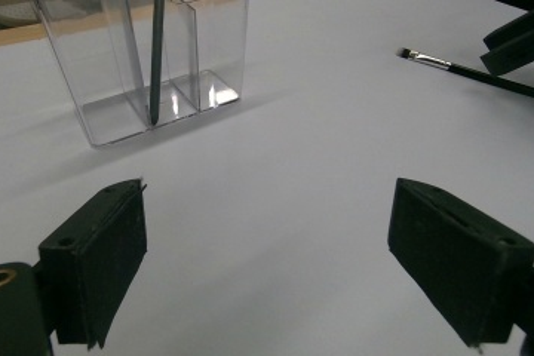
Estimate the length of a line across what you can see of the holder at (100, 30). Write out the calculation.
Actual size ≈ 12.8 cm
Opposite edges: (63, 73), (242, 73)
Size in the image = 242 - 63 = 179 px
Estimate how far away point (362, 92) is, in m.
0.292
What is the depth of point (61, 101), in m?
0.266
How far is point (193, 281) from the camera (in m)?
0.166
